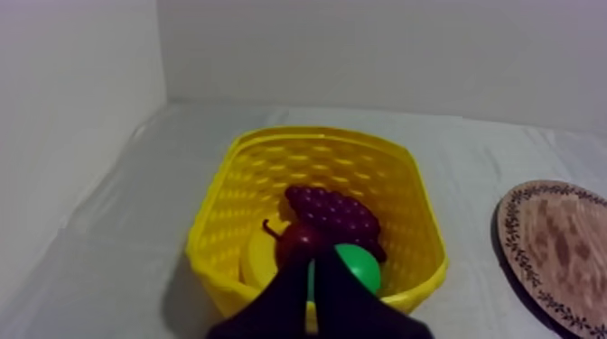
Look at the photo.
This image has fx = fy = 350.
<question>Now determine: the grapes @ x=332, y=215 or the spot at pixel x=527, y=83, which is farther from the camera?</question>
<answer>spot at pixel x=527, y=83</answer>
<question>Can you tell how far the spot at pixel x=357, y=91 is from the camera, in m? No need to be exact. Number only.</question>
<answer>0.69</answer>
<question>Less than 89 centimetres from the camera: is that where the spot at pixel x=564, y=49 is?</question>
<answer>Yes.</answer>
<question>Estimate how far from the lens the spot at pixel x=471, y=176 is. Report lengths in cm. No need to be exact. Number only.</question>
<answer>49</answer>
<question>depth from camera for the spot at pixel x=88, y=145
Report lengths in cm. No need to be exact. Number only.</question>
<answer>46</answer>
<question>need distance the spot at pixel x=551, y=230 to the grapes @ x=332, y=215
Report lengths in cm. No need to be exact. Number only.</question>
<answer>31</answer>
